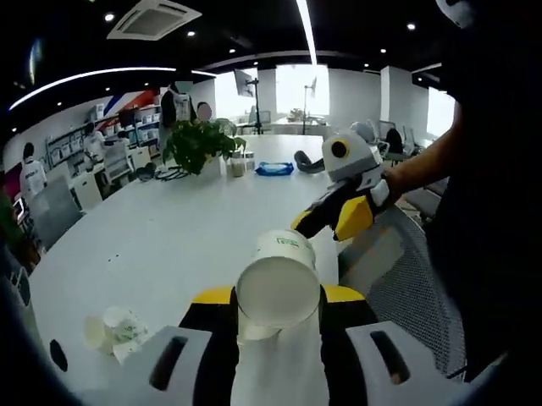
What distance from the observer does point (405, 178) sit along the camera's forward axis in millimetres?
257

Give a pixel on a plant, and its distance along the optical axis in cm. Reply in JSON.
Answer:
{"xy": [198, 144], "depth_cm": 66.4}

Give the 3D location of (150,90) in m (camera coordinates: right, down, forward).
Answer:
(-4.098, -3.690, 3.906)

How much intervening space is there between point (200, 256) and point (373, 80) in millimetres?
6005

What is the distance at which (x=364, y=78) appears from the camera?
3912 millimetres

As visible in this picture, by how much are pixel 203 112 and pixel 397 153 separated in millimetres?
2907

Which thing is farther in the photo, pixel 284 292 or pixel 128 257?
pixel 128 257

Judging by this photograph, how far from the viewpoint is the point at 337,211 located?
24.6 cm

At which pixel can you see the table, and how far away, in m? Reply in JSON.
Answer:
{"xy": [169, 237], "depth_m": 0.460}

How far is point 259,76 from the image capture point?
4.773m

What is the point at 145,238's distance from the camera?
1.470 ft

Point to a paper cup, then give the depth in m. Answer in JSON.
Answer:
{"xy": [278, 291], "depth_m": 0.097}

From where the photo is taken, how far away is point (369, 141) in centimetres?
21.9

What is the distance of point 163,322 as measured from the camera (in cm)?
23.7

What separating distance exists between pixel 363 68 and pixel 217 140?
565.3 cm

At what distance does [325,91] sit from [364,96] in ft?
3.938

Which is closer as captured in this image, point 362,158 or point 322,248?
point 362,158

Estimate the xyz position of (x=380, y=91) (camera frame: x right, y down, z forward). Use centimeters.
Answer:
(309.7, -326.9, 385.3)

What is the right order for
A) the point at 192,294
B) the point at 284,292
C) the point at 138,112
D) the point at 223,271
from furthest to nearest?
the point at 138,112 → the point at 223,271 → the point at 192,294 → the point at 284,292

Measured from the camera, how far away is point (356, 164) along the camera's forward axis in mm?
222
